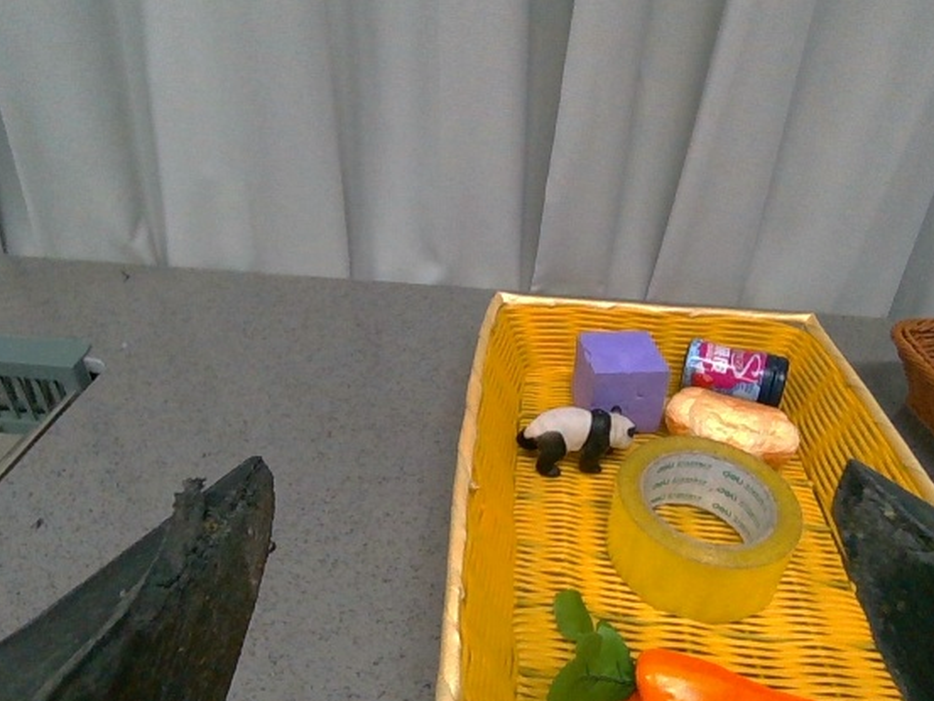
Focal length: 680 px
Q1. Compute the displacement from the fingertips to the tape at (691, 576) in the end-effector frame. Answer in cm.
A1. Right by 10.5 centimetres, then down by 22.6 centimetres, then forward by 18.4 centimetres

